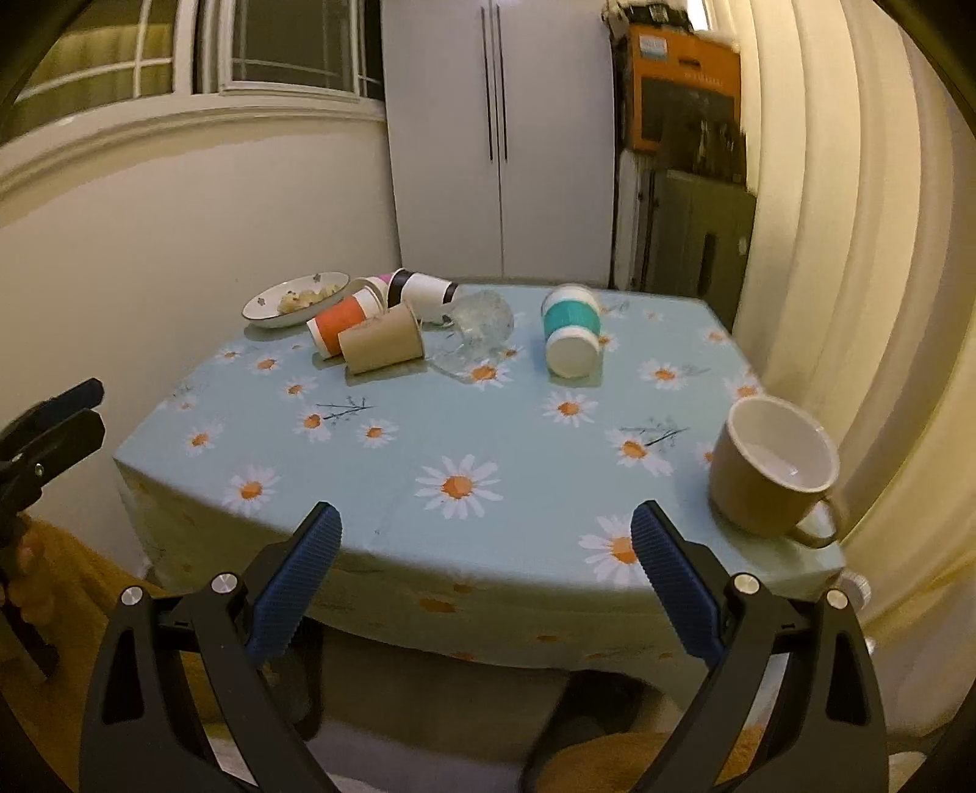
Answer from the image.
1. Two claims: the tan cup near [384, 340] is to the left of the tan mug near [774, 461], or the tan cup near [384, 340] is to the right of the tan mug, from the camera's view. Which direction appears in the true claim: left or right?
left
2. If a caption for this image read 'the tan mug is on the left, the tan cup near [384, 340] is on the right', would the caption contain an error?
yes
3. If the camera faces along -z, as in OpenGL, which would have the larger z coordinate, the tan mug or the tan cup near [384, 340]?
the tan mug
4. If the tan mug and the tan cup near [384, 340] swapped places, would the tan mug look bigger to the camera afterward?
no
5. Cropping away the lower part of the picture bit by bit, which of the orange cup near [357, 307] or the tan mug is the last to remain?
the orange cup
